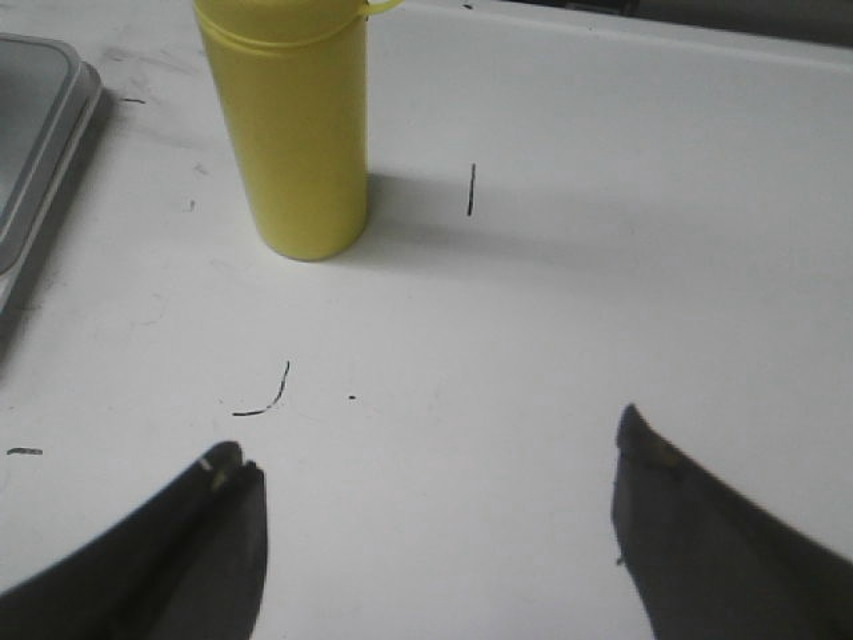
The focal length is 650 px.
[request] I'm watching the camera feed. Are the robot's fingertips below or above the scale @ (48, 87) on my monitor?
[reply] below
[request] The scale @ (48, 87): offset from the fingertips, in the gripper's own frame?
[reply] left by 20.2 cm, up by 5.6 cm, forward by 26.7 cm
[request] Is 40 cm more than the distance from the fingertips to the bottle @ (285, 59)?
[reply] yes
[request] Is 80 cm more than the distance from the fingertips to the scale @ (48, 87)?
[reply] yes
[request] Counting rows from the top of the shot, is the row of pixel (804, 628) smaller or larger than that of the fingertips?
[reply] larger
